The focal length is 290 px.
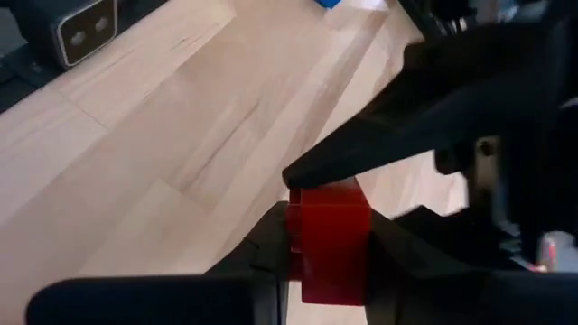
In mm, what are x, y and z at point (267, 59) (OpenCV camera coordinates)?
(-23, -106, 296)

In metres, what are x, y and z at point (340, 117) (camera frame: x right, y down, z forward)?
(0.058, -0.053, 0.339)

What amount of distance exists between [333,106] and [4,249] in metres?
0.29

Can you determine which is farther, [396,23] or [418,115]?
[396,23]

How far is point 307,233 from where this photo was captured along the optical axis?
80 mm

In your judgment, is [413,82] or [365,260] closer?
[365,260]

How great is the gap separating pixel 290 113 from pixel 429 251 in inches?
9.53

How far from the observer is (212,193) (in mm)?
234

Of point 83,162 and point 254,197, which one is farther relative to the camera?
point 254,197

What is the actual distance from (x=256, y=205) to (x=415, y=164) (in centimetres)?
25.5

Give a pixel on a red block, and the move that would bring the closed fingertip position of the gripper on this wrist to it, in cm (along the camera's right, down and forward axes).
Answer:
(330, 236), offset (0.0, 0.2, -2.9)

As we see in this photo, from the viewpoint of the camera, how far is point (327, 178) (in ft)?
0.30

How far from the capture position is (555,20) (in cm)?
7.7

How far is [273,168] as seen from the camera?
0.27 metres

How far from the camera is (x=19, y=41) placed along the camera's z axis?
181 mm

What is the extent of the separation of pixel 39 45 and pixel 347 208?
0.21 m

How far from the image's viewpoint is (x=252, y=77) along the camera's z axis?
281 mm

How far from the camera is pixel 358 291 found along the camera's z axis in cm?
8.3
